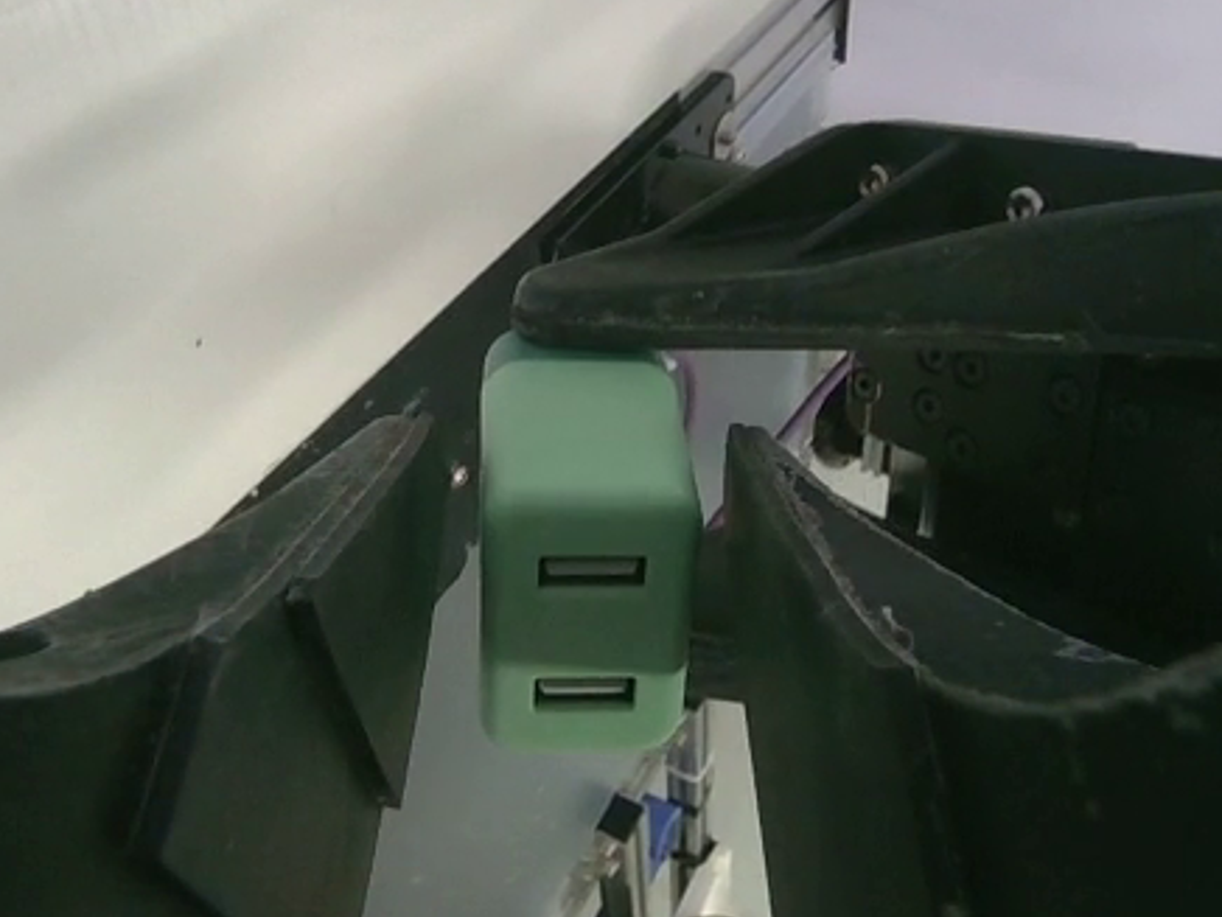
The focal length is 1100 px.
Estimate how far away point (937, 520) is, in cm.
19.8
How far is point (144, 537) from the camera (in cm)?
31.7
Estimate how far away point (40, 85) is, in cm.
24.9
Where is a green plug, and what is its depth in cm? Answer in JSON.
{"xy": [589, 500], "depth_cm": 12.4}
